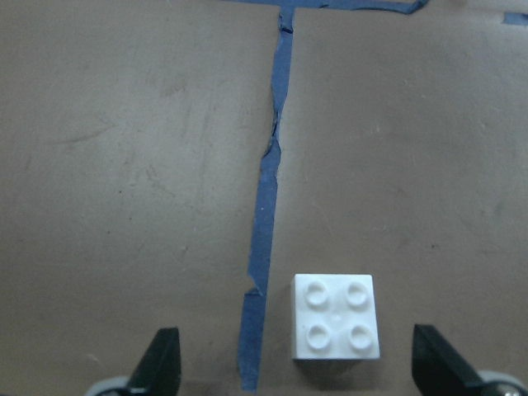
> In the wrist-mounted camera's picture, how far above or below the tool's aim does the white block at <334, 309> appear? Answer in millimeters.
Jog 16 mm up.
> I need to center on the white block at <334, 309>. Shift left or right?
Right, I think.
